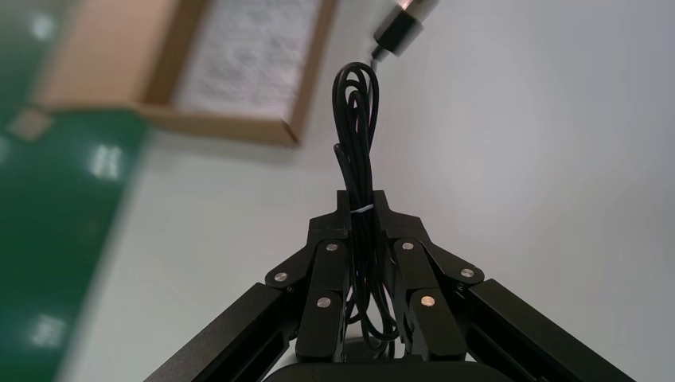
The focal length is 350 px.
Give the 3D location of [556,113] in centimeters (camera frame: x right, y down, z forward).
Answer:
(20.1, -7.6, 31.7)

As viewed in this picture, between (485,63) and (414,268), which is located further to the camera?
(485,63)

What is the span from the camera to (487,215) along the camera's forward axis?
0.310 metres

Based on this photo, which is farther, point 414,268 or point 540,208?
point 540,208

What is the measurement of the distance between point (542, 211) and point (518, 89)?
12.0 cm

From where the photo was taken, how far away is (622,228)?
0.921 ft

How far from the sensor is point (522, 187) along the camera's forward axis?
12.14 inches

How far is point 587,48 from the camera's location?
318 mm

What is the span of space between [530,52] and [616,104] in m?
0.089

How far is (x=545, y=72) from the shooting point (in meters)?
0.325

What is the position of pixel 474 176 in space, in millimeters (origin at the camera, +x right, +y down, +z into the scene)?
(127, -18, 323)

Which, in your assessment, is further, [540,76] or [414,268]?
[540,76]

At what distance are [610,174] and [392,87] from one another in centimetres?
21.3

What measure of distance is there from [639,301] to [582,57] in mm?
216

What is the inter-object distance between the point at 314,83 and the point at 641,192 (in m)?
0.309

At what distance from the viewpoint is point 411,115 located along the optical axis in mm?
355

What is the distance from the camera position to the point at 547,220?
29.7cm

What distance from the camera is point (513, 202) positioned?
1.007 feet

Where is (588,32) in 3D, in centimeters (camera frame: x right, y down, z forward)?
(23.5, -15.3, 32.2)

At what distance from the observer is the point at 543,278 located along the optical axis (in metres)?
0.284

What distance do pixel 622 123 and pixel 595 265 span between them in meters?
0.128
